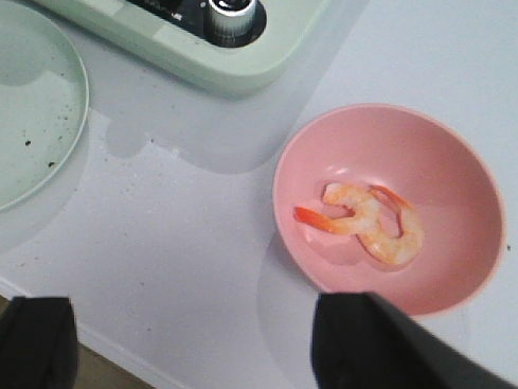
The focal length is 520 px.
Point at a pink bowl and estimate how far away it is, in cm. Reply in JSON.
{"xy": [363, 145], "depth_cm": 35.1}
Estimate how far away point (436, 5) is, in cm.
44.5
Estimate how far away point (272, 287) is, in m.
0.347
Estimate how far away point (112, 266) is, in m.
0.349
